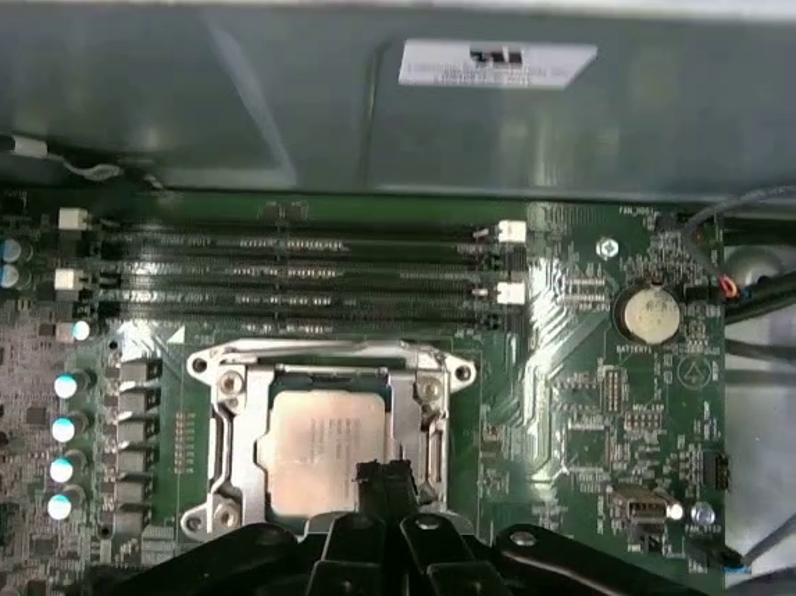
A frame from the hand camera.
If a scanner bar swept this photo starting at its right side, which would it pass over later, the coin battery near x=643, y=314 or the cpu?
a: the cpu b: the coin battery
a: the cpu
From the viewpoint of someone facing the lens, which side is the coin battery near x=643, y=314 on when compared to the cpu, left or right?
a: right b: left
b: left
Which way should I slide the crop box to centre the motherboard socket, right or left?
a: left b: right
a: left
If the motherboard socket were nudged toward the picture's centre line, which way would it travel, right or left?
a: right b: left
a: right
